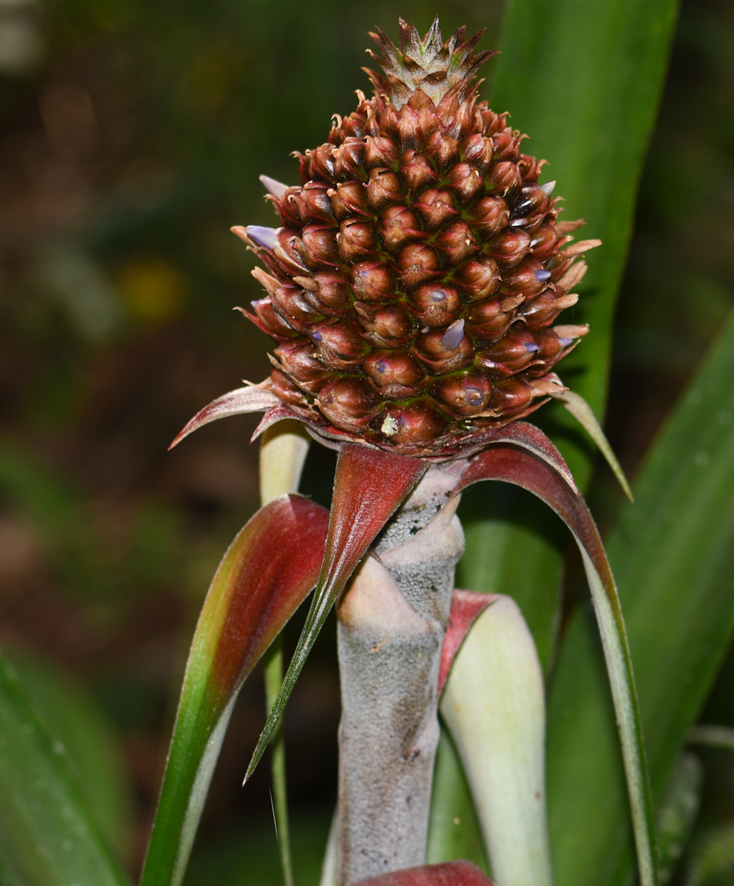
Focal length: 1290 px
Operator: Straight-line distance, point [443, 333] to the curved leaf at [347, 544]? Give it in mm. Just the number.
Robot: 50
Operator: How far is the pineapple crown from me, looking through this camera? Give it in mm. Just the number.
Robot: 285
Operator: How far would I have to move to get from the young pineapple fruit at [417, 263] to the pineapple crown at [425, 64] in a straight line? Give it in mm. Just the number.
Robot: 48
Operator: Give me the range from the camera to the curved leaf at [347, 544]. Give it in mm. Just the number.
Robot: 265
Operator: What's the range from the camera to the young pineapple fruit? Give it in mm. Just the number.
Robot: 272
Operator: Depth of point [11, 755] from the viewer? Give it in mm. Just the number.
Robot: 356
